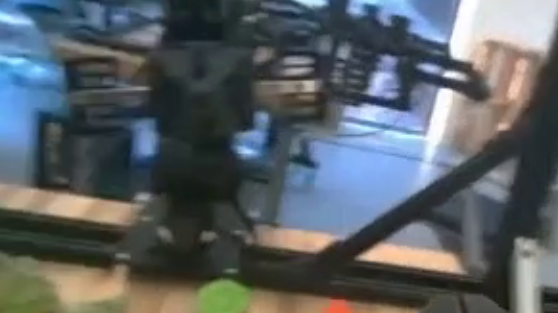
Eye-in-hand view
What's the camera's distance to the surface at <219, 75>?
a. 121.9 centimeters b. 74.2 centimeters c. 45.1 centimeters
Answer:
c.
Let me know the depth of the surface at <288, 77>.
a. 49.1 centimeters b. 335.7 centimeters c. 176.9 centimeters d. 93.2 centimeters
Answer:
a.
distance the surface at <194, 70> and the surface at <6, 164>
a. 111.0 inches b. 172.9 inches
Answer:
a.
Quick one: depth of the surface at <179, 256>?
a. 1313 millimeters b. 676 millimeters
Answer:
b.
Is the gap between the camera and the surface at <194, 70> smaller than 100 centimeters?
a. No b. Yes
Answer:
b.
